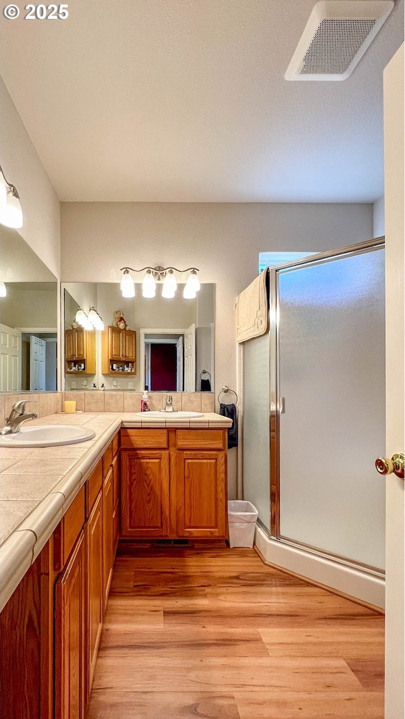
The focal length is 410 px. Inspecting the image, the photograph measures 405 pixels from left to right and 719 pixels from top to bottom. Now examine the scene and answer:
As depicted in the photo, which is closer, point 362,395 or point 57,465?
point 57,465

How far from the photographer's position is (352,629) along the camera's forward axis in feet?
5.99

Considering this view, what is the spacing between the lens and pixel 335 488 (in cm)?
218

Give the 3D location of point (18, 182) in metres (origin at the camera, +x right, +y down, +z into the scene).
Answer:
(-0.98, -0.93, 2.16)

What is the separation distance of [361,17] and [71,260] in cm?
236

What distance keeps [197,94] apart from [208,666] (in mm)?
2521

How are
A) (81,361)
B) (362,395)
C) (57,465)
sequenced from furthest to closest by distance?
(81,361) > (362,395) > (57,465)

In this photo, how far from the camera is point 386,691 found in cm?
103

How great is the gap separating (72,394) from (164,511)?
1.17 m

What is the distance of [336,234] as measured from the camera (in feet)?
10.8

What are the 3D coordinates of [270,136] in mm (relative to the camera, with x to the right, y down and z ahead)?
(391, -1281, 2342)

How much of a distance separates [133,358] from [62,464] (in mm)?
2021

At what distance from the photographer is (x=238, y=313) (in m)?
3.12

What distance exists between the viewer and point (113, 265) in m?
3.21

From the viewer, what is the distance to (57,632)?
94 cm

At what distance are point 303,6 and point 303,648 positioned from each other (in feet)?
8.33

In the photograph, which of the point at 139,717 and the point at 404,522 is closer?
the point at 404,522

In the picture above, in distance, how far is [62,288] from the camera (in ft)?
10.4

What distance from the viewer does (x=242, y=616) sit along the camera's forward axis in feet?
6.27

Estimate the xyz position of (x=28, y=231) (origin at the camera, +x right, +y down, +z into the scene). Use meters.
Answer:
(-0.99, -0.72, 2.31)

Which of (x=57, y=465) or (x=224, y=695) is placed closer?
(x=57, y=465)

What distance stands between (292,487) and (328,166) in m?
2.07

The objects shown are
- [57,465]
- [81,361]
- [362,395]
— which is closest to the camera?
[57,465]
